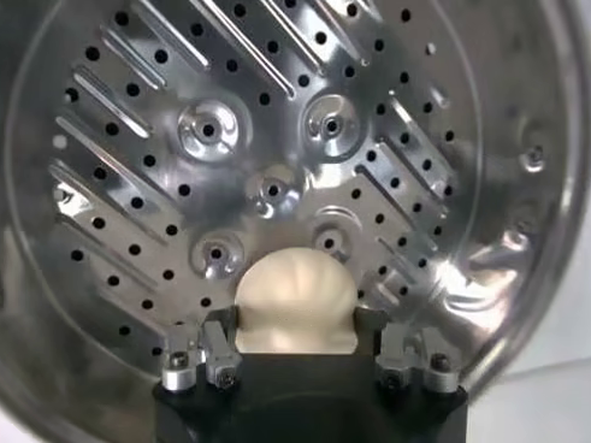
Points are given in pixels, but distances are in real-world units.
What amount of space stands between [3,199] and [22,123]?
0.037m

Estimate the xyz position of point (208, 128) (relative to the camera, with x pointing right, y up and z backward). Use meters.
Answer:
(-0.048, 0.051, -0.216)

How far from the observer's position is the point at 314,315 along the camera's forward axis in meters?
0.221

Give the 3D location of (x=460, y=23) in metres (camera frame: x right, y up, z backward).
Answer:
(0.094, 0.113, -0.228)

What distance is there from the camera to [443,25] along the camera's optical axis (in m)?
0.234

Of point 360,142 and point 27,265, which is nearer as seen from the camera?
point 27,265

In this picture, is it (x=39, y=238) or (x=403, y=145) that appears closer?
(x=39, y=238)

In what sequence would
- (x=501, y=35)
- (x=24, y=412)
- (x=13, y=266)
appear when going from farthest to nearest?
(x=501, y=35), (x=13, y=266), (x=24, y=412)

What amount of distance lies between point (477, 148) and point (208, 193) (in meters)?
0.173

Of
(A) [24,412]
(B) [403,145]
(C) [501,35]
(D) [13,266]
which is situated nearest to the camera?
(A) [24,412]

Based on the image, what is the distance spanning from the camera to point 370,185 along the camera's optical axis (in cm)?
24.9

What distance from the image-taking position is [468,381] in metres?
0.219

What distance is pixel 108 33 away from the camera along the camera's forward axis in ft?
0.616

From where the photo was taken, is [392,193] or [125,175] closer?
[125,175]

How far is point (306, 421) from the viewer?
125mm

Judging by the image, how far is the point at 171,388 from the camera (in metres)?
0.137

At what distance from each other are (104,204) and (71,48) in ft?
0.256

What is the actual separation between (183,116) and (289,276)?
106mm

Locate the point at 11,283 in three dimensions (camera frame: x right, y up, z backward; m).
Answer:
(-0.136, -0.030, -0.181)

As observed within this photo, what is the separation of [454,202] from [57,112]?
0.790ft

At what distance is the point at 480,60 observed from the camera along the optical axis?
233 millimetres

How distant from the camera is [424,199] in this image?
26.2cm

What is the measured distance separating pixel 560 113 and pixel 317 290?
0.152m
